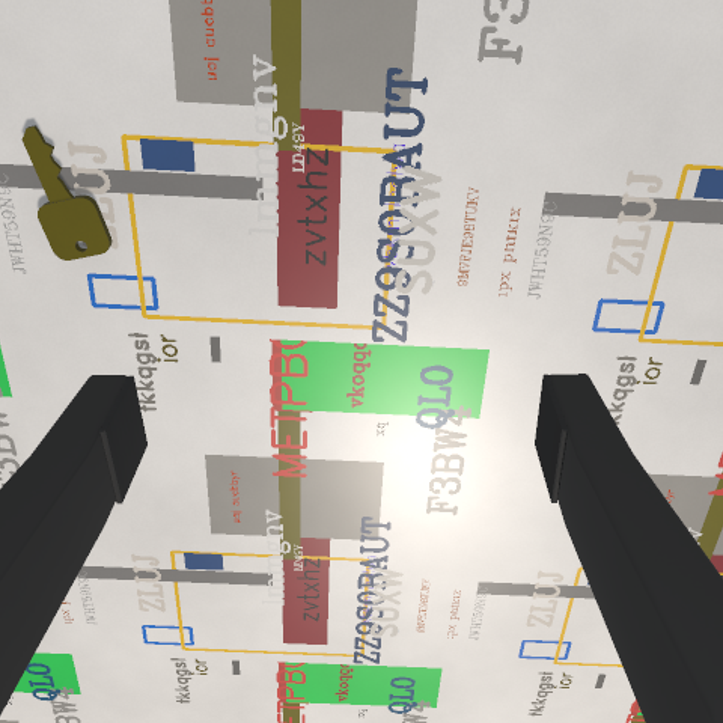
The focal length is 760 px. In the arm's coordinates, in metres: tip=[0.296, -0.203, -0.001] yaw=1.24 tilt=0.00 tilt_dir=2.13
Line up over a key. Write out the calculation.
Key: pixel (65, 208)
Where the gripper would land: (352, 248)
Offset right in the picture ≈ -0.094 m
Offset up in the picture ≈ 0.015 m
Picture right, in the arm's axes = (cos(yaw), sin(yaw)) = (cos(1.24), sin(1.24)) = (0.325, 0.946)
Picture up, in the arm's axes = (-sin(yaw), cos(yaw)) = (-0.946, 0.325)
Move = offset right * picture right + offset up * picture up = -0.094 * (0.325, 0.946) + 0.015 * (-0.946, 0.325) = (-0.045, -0.084) m
Target = tip + move = (0.296, -0.203) + (-0.045, -0.084) = (0.251, -0.287) m
Distance to move = sqrt((-0.045)^2 + (-0.084)^2) = 0.095 m
Already lined up (within 0.02 m)? 0.095 >= 0.02, so no
